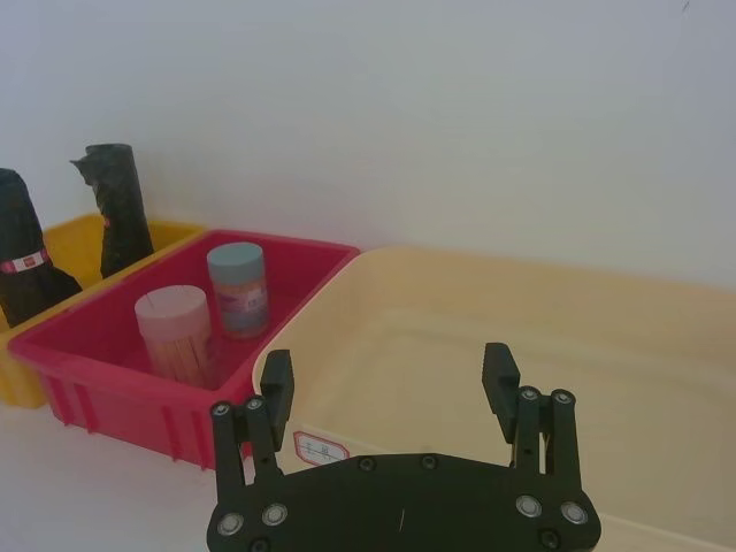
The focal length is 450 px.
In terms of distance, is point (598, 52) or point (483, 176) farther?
point (483, 176)

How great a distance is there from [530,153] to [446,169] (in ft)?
0.235

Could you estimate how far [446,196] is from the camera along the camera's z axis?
41.3 cm

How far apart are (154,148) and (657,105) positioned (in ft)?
1.569

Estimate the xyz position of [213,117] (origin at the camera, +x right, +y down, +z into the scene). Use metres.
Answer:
(-0.159, -0.160, 0.455)

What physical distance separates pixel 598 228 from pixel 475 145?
126mm

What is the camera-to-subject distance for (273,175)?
46.2cm

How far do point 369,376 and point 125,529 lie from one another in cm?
19.6

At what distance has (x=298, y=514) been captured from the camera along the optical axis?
0.105 meters

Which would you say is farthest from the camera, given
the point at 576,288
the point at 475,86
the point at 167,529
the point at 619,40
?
the point at 576,288

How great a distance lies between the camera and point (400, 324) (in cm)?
43.9

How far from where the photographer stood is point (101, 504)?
0.912 ft

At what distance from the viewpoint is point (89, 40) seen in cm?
46.1

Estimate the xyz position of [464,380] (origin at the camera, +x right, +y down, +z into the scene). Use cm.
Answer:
(7.8, 8.7, 37.6)

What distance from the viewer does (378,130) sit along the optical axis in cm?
40.7

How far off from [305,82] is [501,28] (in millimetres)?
174

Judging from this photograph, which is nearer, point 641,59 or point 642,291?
point 641,59

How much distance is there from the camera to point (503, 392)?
0.154m

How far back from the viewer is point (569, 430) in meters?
0.137

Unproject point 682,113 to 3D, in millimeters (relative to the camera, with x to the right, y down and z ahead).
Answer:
(228, -119, 326)

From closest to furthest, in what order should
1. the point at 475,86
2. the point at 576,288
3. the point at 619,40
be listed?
the point at 619,40, the point at 475,86, the point at 576,288

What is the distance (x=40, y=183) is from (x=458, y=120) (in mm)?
533
